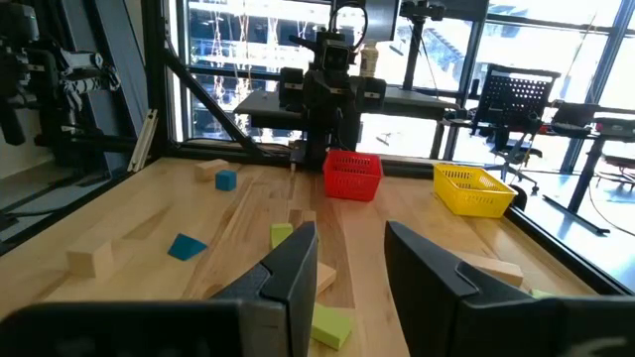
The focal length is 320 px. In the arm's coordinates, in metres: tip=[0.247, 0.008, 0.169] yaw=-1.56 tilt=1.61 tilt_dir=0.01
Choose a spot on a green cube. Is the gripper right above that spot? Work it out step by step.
Green cube: at (331, 326)
Spot straight below the gripper: below the image
Gap right in the image ≈ 0.016 m
Gap up in the image ≈ 0.143 m
Image right, in the arm's axes = (cos(yaw), sin(yaw)) = (cos(-1.56), sin(-1.56)) = (0.011, -1.000)
Image up, in the arm's axes = (-sin(yaw), cos(yaw)) = (1.000, 0.011)
Move = gap right × image right + gap up × image up = 0.016 × (0.011, -1.000) + 0.143 × (1.000, 0.011) = (0.143, -0.014) m
Target = tip + move = (0.247, 0.008) + (0.143, -0.014) = (0.390, -0.006) m
Length of the move = √(0.143² + (-0.014)²) = 0.144 m
Lined up (within 0.02 m)? 0.144 ≥ 0.02, so no
